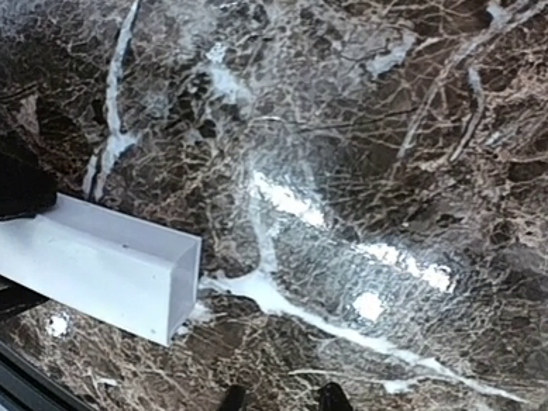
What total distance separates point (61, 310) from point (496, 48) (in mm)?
188

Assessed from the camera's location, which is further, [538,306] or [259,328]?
[259,328]

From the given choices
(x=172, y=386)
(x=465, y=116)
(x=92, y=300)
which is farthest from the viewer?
(x=172, y=386)

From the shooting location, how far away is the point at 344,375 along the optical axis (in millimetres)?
160

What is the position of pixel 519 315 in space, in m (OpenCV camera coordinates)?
(0.076, 0.036, 0.135)

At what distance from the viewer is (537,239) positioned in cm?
12.6

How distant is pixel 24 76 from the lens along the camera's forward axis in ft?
0.50

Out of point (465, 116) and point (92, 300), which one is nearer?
point (465, 116)

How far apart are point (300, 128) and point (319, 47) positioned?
2.3 cm

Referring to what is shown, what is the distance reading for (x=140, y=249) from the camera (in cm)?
13.6

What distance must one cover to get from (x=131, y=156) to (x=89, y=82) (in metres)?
0.03

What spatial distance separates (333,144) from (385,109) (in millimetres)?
18

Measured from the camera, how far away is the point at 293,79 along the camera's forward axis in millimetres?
129

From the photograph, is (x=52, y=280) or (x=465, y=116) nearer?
(x=465, y=116)

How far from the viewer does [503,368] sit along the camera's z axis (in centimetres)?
14.3

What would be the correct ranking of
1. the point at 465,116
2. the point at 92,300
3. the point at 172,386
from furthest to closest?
the point at 172,386, the point at 92,300, the point at 465,116

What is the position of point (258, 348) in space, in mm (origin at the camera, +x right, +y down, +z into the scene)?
(-5, 50, 165)

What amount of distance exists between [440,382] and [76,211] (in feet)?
0.44

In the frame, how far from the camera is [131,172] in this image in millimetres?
154

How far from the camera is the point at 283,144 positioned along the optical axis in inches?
5.37

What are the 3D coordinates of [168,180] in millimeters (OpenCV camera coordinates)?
(-34, -8, 151)

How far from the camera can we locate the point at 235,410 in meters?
0.09

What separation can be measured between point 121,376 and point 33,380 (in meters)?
0.07
